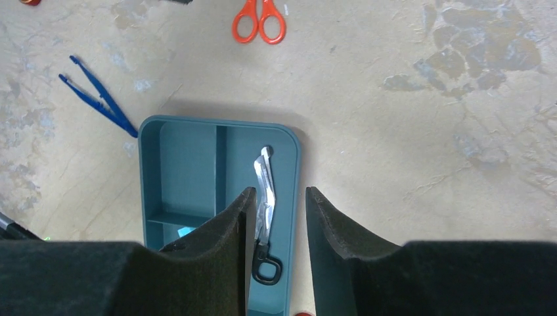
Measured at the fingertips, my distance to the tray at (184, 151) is 17.7 cm.
